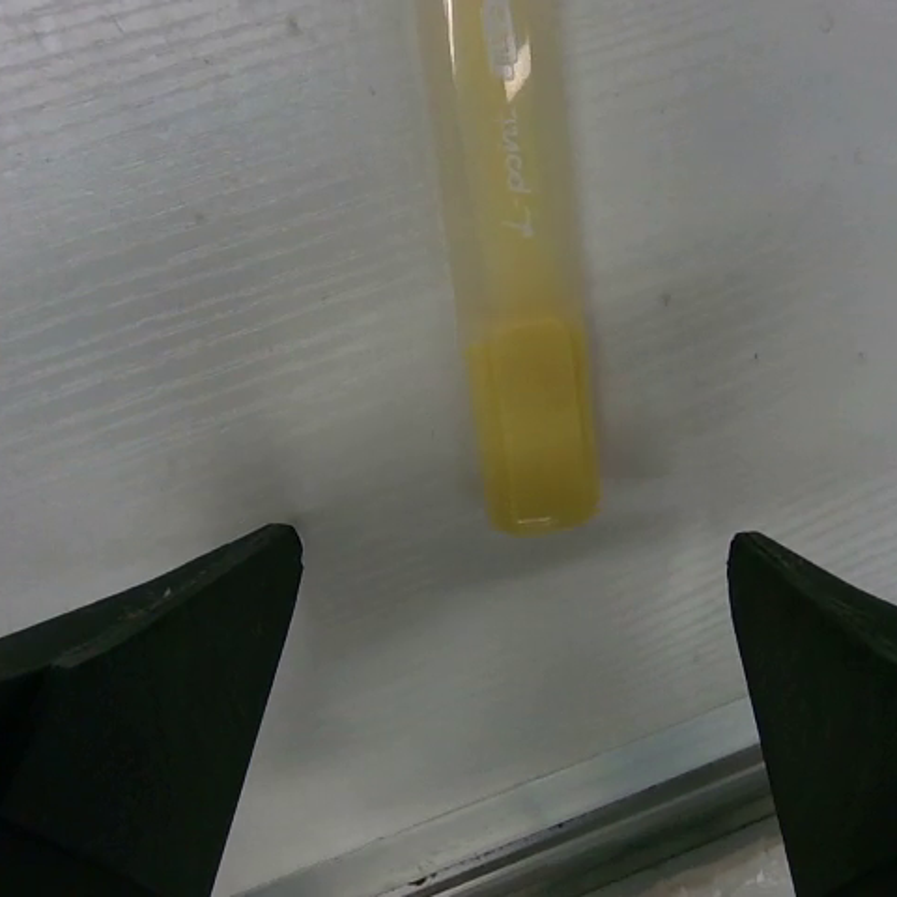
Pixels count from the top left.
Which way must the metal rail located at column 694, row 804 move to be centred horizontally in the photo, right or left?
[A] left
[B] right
[A]

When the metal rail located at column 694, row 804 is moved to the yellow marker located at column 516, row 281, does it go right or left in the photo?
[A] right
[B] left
[B]

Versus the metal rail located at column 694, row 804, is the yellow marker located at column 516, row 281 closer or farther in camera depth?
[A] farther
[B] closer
[B]

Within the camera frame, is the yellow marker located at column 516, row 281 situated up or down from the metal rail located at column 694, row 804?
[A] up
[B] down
[A]

